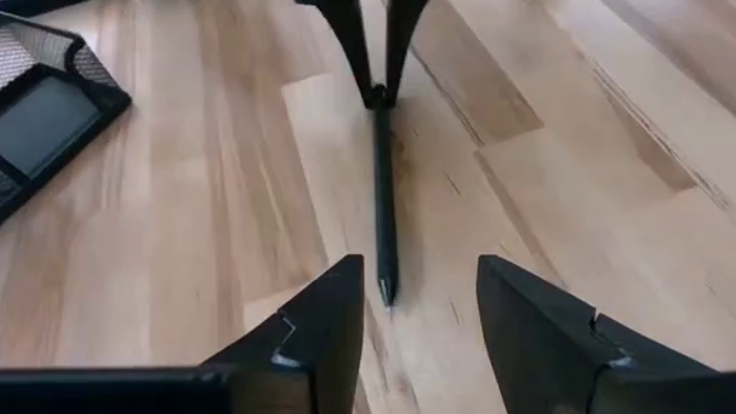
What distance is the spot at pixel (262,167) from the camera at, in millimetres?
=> 270
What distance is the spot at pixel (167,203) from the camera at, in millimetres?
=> 266
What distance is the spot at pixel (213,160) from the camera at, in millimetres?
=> 279
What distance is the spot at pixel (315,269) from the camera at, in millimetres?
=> 225
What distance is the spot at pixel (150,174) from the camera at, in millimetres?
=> 282
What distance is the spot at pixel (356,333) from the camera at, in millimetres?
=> 91
